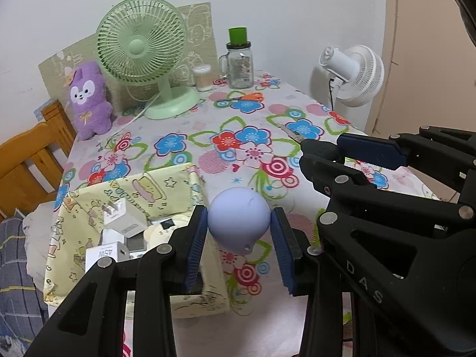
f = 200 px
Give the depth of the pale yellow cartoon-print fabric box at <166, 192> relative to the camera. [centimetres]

23.8 cm.

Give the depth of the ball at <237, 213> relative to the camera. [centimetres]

11.4 cm.

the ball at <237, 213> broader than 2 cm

Yes.

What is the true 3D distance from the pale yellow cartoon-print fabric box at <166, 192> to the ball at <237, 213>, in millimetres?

152 mm.

